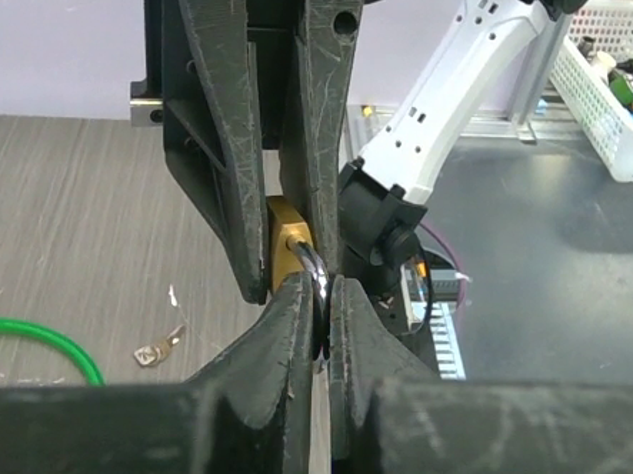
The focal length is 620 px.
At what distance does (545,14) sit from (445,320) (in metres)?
0.306

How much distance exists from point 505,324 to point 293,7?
1.673 feet

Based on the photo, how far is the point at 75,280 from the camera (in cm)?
63.0

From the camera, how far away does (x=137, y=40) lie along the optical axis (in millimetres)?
769

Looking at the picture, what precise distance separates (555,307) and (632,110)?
36.3cm

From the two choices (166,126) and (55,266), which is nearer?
(166,126)

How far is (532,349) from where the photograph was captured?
2.022 feet

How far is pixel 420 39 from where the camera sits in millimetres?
793

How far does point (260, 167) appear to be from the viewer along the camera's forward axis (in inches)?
7.09

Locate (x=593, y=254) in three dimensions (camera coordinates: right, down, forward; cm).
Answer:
(32.2, 2.0, 70.9)

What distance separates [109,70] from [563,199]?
0.605m

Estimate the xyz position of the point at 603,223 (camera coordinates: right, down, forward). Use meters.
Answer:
(0.351, -0.017, 0.745)

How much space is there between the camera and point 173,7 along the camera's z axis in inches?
7.59

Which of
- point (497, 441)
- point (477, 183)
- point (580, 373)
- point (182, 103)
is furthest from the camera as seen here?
point (477, 183)

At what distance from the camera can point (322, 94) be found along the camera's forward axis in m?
0.182

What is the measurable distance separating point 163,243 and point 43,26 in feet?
1.059

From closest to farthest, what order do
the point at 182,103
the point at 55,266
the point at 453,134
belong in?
1. the point at 182,103
2. the point at 453,134
3. the point at 55,266

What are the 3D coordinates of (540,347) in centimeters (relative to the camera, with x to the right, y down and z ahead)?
(22.5, 11.0, 61.7)

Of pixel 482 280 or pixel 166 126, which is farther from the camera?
pixel 482 280

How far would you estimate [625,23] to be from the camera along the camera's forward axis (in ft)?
3.172

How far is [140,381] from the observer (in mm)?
562
